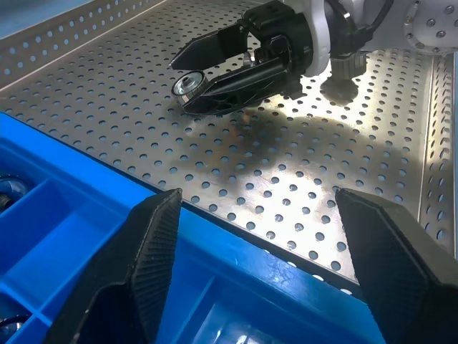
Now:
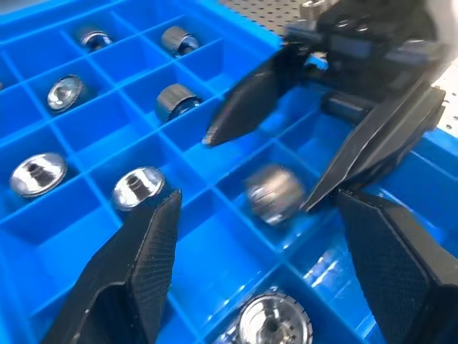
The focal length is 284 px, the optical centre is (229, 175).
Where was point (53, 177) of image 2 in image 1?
out of view
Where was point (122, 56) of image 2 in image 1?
out of view
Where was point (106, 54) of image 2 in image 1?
out of view
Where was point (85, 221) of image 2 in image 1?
out of view
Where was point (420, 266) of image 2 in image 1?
on the gripper
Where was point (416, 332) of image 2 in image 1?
on the gripper
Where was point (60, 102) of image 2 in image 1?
out of view
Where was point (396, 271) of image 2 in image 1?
on the gripper
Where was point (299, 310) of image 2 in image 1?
out of view
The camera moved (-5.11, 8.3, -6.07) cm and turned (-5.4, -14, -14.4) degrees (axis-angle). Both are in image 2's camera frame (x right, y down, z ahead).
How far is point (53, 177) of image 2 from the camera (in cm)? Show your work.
Same point in image 1: out of view, so can't triangulate
Depth by eye: about 17.8 cm
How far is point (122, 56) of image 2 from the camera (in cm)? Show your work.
Same point in image 1: out of view, so can't triangulate
Depth by eye: about 25.1 cm
